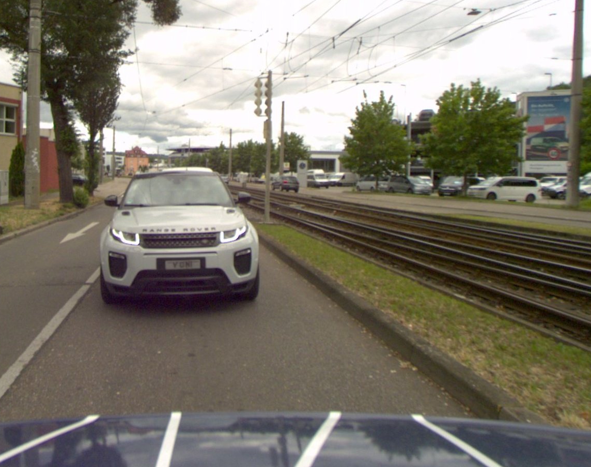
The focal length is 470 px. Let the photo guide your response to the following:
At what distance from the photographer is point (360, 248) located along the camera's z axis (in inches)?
427

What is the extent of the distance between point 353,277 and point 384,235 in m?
6.79

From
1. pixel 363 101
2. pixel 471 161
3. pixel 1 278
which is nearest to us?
pixel 1 278

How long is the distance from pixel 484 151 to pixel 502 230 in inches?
793

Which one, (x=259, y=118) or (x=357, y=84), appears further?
(x=357, y=84)

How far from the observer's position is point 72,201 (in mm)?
19025

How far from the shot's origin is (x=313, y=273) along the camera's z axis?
7.54m

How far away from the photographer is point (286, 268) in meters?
8.24

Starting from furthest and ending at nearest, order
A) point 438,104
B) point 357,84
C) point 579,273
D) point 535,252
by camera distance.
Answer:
point 438,104, point 357,84, point 535,252, point 579,273

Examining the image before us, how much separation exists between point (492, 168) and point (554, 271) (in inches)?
1096

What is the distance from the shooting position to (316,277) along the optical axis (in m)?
7.35

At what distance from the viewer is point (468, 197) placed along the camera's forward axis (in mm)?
37082

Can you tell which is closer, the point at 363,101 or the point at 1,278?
the point at 1,278

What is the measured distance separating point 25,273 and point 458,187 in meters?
39.9

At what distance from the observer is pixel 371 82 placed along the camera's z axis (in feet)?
72.6

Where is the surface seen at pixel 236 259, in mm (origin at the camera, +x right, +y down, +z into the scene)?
(-675, 278, 5145)

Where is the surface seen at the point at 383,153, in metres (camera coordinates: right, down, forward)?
(7.38, -7.46, 45.48)

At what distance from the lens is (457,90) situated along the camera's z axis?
37.3m

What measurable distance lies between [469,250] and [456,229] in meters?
3.73

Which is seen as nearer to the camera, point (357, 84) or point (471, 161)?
point (357, 84)

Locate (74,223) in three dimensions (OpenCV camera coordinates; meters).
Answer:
(-7.80, -0.28, 15.40)

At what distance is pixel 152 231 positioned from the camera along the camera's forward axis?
203 inches

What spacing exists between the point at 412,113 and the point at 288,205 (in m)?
40.6
